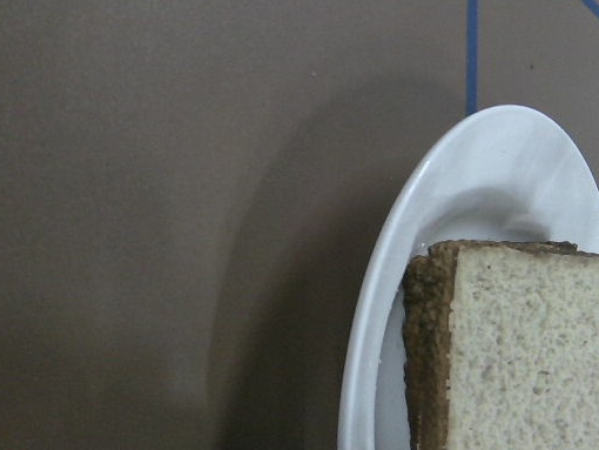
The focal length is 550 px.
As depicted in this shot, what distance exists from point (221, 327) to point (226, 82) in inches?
2.77

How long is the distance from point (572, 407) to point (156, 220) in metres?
0.159

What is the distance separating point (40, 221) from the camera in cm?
12.5

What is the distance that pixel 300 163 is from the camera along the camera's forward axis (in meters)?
0.178

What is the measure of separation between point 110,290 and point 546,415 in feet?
0.493

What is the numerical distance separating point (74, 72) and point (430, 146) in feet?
0.484

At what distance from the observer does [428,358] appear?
0.177 metres

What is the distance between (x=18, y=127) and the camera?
0.402 ft

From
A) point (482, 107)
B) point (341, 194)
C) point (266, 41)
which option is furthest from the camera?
point (482, 107)

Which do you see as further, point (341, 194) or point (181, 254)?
point (341, 194)

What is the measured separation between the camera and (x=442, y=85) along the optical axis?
0.239 metres

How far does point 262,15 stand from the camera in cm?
17.0

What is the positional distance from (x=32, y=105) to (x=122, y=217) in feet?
0.107

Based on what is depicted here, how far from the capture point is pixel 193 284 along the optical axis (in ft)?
0.494

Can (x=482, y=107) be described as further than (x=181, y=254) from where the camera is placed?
Yes

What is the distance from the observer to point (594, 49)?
37.9cm

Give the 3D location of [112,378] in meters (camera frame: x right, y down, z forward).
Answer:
(-0.045, 0.037, 0.135)

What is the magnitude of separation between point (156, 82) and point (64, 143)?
3.0 cm

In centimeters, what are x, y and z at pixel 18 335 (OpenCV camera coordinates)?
(-6.1, 2.4, 12.2)

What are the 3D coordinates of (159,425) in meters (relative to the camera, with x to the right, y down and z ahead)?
(-0.036, 0.051, 0.143)

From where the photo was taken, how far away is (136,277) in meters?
0.140

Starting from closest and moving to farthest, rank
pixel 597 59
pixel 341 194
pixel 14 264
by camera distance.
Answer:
pixel 14 264 < pixel 341 194 < pixel 597 59

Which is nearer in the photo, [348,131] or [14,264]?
[14,264]
